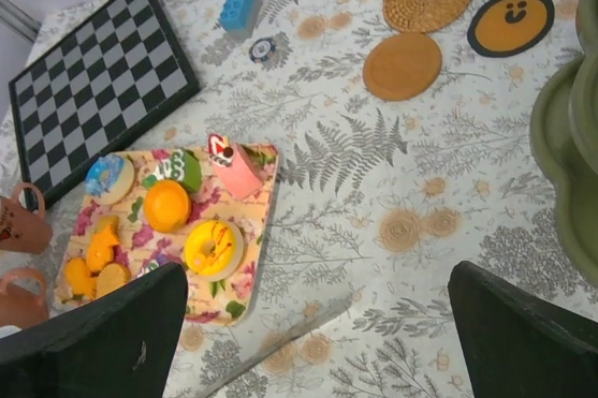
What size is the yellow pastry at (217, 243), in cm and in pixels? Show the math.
Real span ≈ 6.5 cm
Opposite edges: (196, 272), (233, 224)
Span in the image = sqrt((233 - 196)^2 + (272 - 224)^2) = 61 px
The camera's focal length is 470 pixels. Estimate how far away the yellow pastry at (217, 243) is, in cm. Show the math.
Depth = focal length * real span / span in the image = 470 * 6.5 / 61 = 50.1 cm
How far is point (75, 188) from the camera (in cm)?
67.1
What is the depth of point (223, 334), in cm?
49.3
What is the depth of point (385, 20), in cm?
56.2
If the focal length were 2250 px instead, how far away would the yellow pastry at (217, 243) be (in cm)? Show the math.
Depth = focal length * real span / span in the image = 2250 * 6.5 / 61 = 239.8 cm
